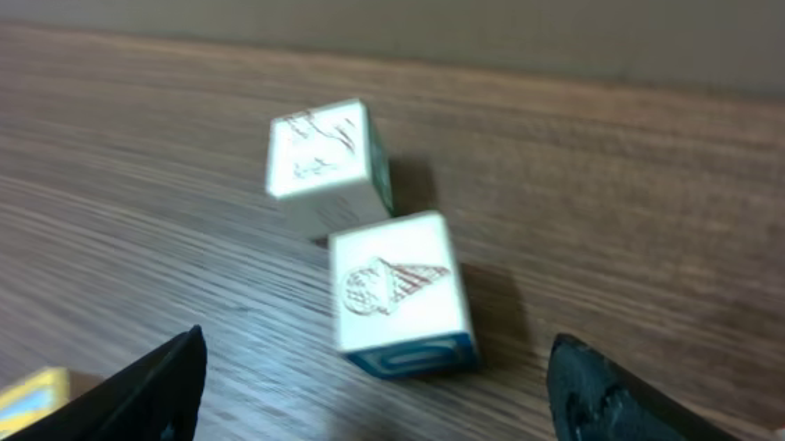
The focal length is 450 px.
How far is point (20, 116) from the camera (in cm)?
24.6
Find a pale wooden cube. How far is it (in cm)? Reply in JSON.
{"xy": [404, 330], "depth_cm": 9.9}
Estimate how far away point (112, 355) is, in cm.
14.9
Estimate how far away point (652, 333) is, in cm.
11.2
